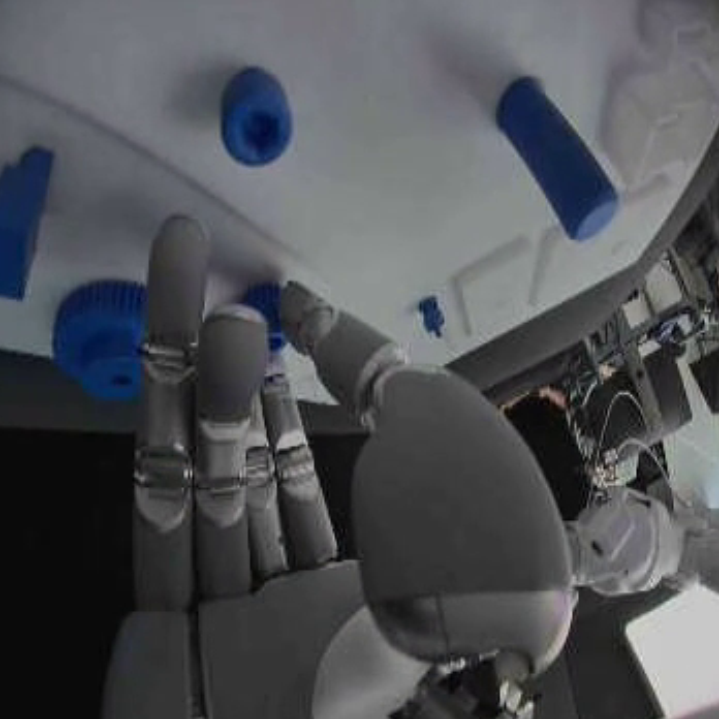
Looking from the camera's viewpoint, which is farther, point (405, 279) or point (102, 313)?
point (405, 279)

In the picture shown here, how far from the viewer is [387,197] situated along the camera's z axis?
0.093m

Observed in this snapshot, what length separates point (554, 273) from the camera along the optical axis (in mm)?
192

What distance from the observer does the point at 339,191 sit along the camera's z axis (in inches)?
3.28

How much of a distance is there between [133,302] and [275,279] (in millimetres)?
60

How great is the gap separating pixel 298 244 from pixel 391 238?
40mm

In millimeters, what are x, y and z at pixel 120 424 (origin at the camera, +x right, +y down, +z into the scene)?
(-203, 39, 180)

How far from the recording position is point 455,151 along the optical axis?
0.081 m

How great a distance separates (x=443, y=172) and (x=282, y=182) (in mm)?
55

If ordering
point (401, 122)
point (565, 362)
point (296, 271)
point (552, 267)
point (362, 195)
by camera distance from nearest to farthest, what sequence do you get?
point (401, 122) < point (362, 195) < point (296, 271) < point (552, 267) < point (565, 362)

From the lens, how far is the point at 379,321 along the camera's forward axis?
0.590ft

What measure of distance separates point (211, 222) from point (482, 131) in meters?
0.090

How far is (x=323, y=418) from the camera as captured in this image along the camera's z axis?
367 millimetres

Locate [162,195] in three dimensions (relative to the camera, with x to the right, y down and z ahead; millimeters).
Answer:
(-58, -42, 66)

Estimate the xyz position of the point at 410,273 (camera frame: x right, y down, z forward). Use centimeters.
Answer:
(2.7, -3.7, 14.5)

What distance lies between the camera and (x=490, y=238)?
0.448ft

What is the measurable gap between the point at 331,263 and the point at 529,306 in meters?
0.221

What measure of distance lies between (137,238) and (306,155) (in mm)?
60

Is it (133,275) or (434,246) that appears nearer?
(133,275)

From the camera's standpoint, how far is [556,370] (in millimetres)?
1151

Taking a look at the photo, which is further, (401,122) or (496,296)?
(496,296)

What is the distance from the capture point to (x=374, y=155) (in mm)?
76

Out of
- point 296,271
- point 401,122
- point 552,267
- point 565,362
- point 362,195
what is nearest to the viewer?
point 401,122
